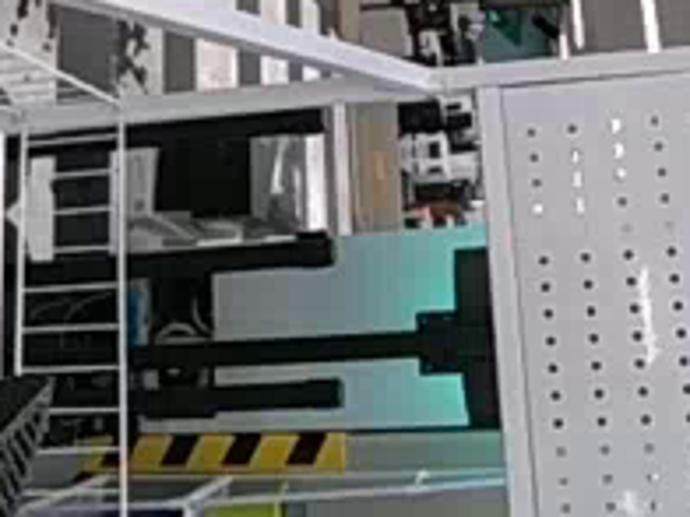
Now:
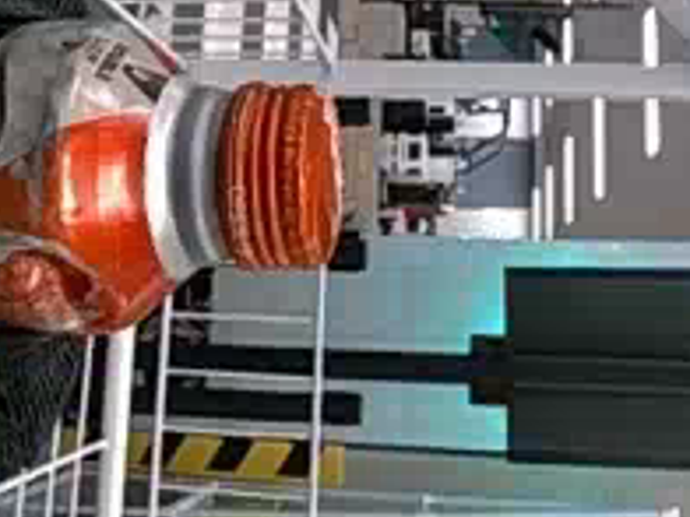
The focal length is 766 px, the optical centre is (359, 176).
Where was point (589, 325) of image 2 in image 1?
hidden
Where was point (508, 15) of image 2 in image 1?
[507, 8]
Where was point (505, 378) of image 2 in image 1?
[447, 348]
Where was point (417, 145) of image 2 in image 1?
[436, 144]
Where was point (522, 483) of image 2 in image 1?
hidden
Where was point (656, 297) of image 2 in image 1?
hidden
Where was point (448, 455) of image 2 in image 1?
[444, 432]
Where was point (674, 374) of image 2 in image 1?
hidden
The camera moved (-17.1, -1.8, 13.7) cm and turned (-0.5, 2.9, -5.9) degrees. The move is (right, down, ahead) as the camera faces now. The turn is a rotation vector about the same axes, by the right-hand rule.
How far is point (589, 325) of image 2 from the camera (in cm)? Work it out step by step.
Same point in image 1: hidden, so can't triangulate
Depth by eye ≈ 127.6 cm
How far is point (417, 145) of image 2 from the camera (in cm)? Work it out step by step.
Same point in image 1: (436, 144)
Lens distortion: small
Without the rotation = (436, 144) rotated by (0.5, -2.9, 5.9) degrees = (400, 144)
Disparity in x = 400 - 417 = -17 px
Pixels from centre = 400 - 359 = 41 px
Depth = (focal length * move right - pixels from centre * move ahead) / disparity = (766 * (-17.1) - 41 * 13.7) / (-17) = (-13098.6 - 561.7) / (-17) = -13660.3 / (-17) = 803.5 cm
